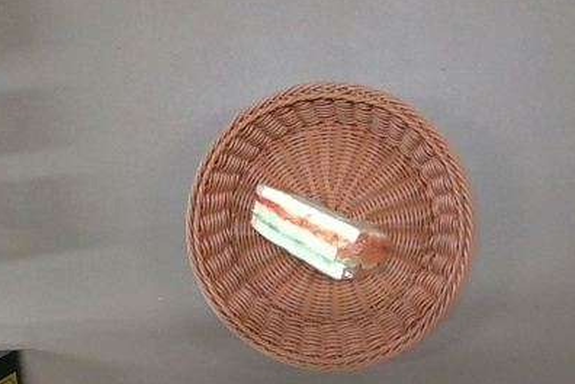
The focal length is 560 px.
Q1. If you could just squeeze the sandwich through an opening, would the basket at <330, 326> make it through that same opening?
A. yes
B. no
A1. B

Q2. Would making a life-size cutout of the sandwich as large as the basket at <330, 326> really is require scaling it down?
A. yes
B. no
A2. B

